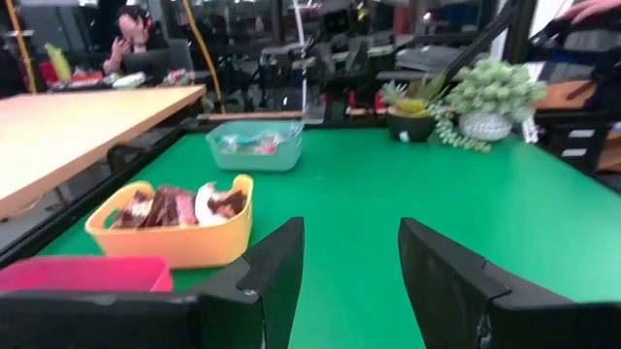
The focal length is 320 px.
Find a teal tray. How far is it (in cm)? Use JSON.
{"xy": [278, 161], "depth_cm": 50.5}
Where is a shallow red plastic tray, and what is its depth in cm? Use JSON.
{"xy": [134, 274], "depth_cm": 24.5}
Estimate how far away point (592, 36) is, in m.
0.709
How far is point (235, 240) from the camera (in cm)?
31.0
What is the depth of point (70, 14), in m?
2.900
